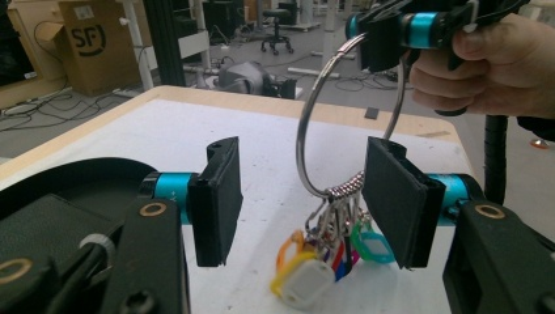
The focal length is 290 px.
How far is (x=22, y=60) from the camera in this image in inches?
83.39

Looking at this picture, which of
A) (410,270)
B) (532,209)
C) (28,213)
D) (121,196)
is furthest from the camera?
(532,209)

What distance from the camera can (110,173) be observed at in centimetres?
30.3

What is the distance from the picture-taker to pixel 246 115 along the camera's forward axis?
1.499ft

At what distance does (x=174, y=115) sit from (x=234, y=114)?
0.097 m

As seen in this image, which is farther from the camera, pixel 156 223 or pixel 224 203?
pixel 224 203

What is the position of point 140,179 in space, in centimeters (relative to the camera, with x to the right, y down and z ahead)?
(-14.5, 2.4, 29.9)

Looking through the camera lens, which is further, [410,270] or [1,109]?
[1,109]

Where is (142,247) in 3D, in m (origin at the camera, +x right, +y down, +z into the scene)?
(-0.027, 0.018, 0.055)

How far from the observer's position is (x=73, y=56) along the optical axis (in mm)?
2026

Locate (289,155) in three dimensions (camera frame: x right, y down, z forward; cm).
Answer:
(1.5, -0.2, 35.8)

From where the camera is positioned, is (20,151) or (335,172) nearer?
(335,172)

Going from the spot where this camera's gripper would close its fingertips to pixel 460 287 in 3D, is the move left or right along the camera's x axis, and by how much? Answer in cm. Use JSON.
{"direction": "right", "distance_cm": 3.3}

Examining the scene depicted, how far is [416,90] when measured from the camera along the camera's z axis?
8.90 inches

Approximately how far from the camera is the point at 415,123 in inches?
18.26

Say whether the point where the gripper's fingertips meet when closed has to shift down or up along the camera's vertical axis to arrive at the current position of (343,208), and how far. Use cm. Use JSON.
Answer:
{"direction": "down", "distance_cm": 2.3}

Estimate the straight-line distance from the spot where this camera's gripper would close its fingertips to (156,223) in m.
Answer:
0.063

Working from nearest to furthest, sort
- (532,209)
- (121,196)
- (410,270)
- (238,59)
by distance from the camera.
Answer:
(410,270), (121,196), (532,209), (238,59)

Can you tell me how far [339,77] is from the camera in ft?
8.401

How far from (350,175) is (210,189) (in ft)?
0.875

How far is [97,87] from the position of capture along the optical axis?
218.8cm

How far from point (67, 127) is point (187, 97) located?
5.453 feet

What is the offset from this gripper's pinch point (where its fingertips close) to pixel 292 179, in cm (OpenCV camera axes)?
(0.7, 1.8, 20.3)

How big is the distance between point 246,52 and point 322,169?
3.180 meters

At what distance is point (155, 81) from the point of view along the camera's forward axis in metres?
2.264

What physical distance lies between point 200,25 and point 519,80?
8.896 ft

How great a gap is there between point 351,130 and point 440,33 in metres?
0.293
